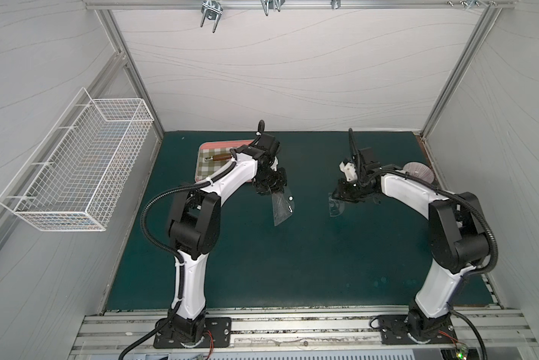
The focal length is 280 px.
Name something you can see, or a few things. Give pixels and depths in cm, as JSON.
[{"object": "white wire basket", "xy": [74, 177], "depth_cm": 69.3}]
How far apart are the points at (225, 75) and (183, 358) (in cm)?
90.2
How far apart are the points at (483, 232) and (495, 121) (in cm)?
52.6
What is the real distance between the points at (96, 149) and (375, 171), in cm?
75.0
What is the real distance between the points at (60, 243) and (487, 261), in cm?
126.7
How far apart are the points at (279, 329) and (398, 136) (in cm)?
92.5
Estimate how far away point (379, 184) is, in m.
0.707
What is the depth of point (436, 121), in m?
1.189
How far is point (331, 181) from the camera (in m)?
0.875
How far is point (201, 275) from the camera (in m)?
0.620
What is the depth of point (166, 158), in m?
1.154
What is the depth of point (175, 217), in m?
0.553
